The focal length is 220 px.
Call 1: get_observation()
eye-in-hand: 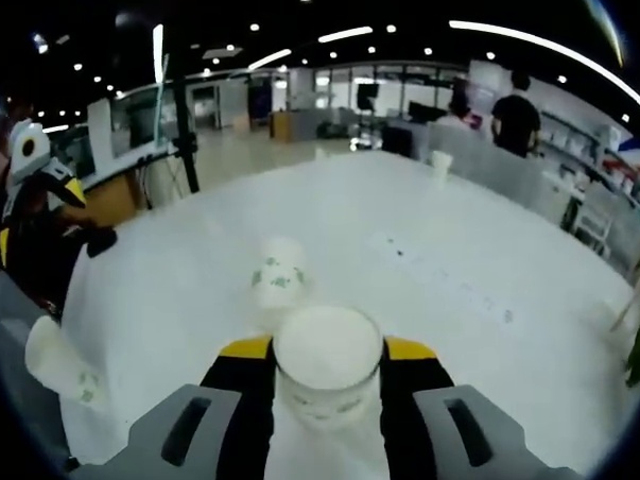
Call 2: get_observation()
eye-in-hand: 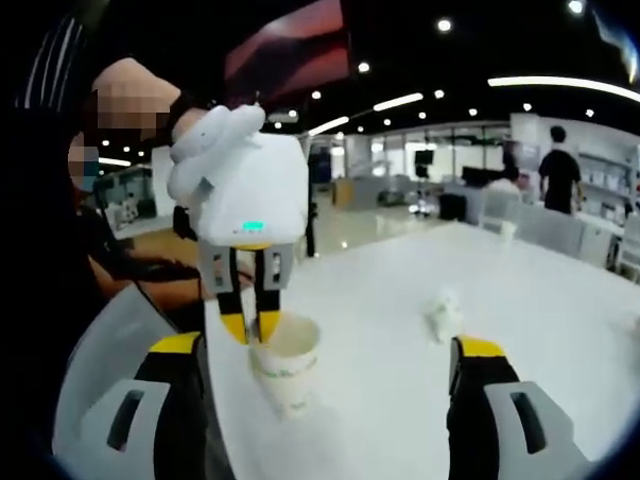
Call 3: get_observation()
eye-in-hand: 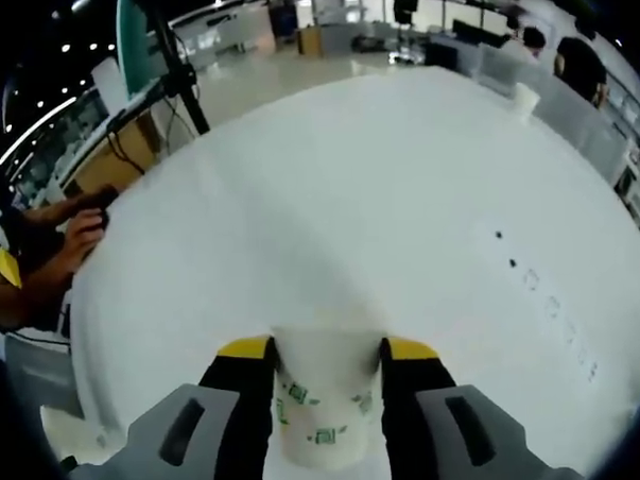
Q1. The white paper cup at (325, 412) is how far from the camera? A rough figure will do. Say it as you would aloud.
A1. Twelve centimetres.

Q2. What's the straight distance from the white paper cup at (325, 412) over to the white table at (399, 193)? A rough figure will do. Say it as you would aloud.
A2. Twenty-one centimetres.

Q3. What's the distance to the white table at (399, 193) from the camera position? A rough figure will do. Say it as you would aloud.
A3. Twenty-two centimetres.

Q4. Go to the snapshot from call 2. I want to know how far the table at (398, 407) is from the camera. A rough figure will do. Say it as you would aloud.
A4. Twenty-two centimetres.

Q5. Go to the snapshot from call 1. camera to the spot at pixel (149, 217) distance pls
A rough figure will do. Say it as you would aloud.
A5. Forty-five centimetres.

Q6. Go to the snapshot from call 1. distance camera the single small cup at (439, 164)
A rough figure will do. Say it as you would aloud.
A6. Sixty-four centimetres.

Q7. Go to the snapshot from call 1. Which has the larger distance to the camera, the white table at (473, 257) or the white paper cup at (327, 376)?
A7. The white table.

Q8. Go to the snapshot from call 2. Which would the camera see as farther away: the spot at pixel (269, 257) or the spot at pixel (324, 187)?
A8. The spot at pixel (324, 187).

